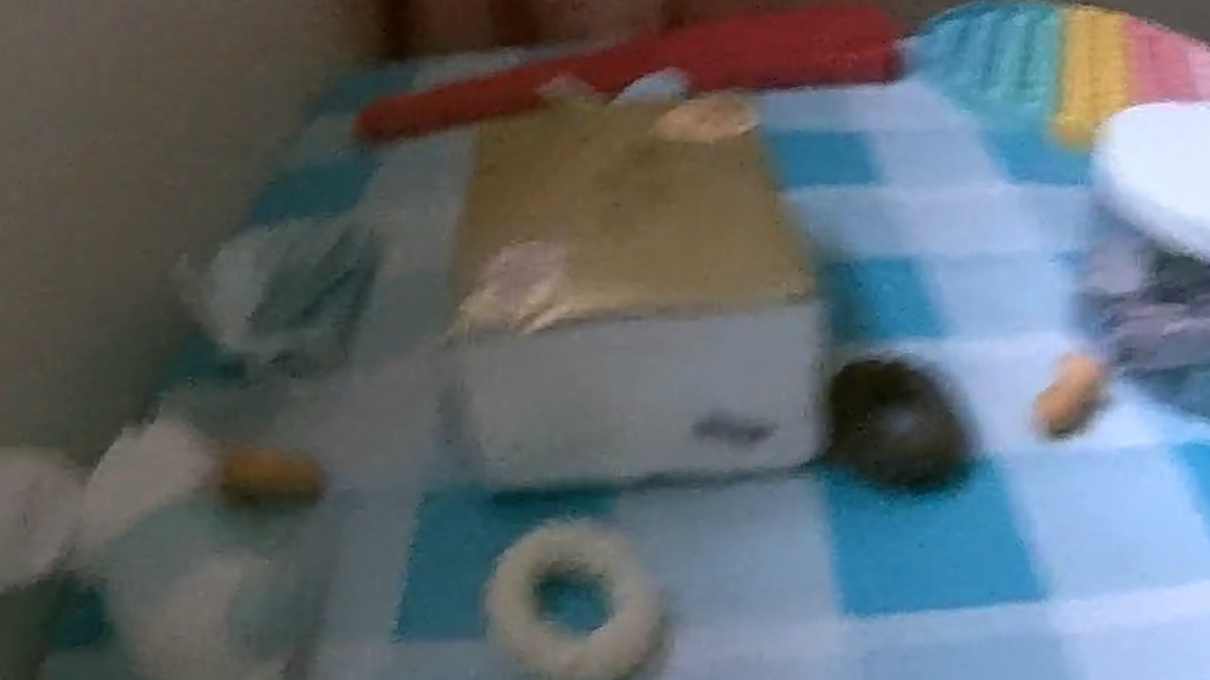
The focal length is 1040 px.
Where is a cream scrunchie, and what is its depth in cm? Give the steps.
Position in the image: (563, 659)
Opposite edges: (506, 655), (638, 562)
Span in the image = sqrt((638 - 506)^2 + (655 - 562)^2) = 161 px
True span ≈ 3.8 cm
Distance from the camera = focal length * true span / span in the image = 1040 * 3.8 / 161 = 24.5 cm
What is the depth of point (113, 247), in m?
0.288
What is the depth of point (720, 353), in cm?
25.2
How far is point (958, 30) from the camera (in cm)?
52.3
